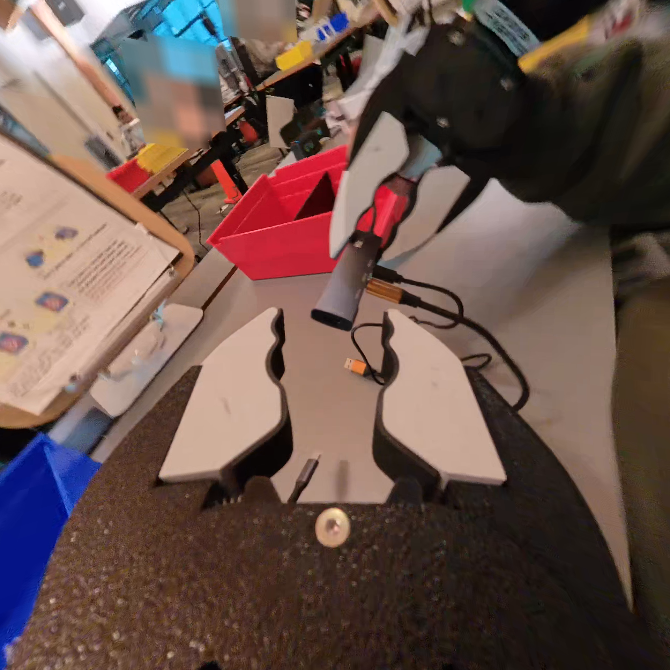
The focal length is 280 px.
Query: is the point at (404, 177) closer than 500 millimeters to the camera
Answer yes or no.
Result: Yes.
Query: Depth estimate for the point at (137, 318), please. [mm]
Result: 406
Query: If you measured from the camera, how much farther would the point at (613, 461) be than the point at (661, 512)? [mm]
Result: 32
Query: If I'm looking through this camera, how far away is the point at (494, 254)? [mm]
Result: 331
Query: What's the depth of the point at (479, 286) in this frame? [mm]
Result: 313
